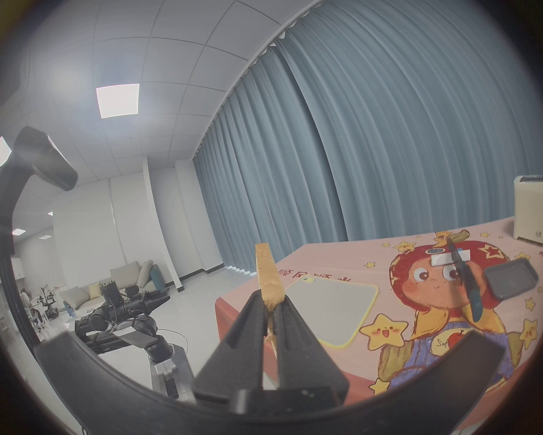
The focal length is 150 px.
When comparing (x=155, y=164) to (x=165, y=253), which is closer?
(x=165, y=253)

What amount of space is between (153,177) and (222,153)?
2310 millimetres

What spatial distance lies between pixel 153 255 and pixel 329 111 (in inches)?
156.64

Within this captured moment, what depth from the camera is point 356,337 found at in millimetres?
192

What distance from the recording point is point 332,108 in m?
0.955

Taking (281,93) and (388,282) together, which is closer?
(388,282)

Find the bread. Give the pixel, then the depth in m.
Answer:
(267,276), 0.094 m

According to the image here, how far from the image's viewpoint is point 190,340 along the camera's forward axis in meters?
1.150

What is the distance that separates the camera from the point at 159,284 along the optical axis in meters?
2.180

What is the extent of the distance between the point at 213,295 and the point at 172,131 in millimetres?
2964

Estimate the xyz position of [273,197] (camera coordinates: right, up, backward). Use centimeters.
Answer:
(2.3, 22.6, -170.4)

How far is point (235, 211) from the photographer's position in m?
2.383

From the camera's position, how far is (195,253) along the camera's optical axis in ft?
11.025

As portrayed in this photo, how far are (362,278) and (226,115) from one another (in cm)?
254.8

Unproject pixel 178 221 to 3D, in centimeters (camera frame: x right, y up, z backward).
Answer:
(-228.8, -9.3, -324.8)

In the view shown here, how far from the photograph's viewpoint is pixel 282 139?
4.522 feet

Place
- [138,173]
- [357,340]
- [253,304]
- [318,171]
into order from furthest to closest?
[138,173] → [318,171] → [357,340] → [253,304]

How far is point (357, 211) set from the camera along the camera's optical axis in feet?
3.456
